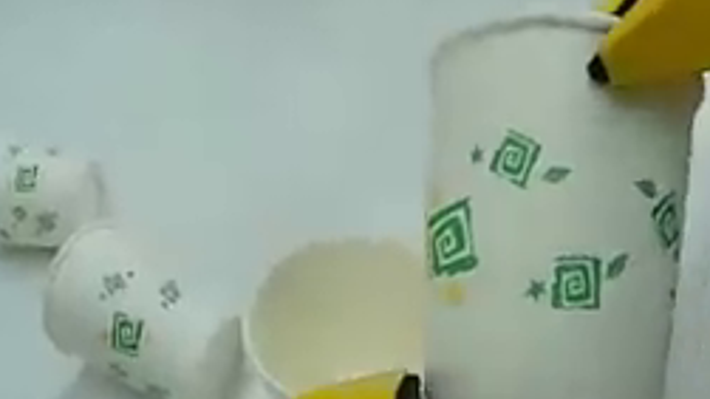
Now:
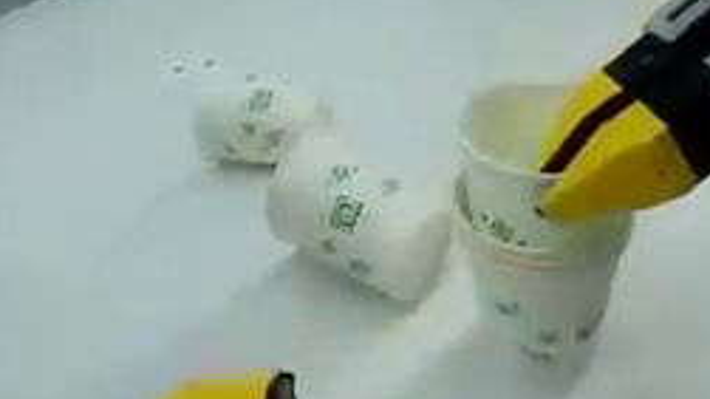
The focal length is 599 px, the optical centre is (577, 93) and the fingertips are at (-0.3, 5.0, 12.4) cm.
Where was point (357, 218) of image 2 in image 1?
[139, 339]
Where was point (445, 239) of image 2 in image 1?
[238, 348]
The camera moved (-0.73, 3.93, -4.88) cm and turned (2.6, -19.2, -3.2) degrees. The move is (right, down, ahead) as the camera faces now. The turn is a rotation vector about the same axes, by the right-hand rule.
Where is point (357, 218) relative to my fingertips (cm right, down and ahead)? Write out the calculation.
Match in image 1: (139, 339)
Lens distortion: too large to triangulate
Estimated depth ≈ 27.4 cm
Right of the camera ≈ -10.7 cm
Down from the camera ≈ 6.1 cm
From the fingertips = (right, down, depth) − fingertips = (-10.7, 6.1, 27.4) − (-0.3, 5.0, 12.4) = (-10.4, 1.1, 15.0) cm
Between the fingers? no
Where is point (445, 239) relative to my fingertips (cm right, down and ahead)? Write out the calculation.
Match in image 1: (238, 348)
Lens distortion: too large to triangulate
Estimated depth ≈ 30.8 cm
Right of the camera ≈ -7.0 cm
Down from the camera ≈ 7.8 cm
From the fingertips = (right, down, depth) − fingertips = (-7.0, 7.8, 30.8) − (-0.3, 5.0, 12.4) = (-6.7, 2.8, 18.4) cm
Between the fingers? no
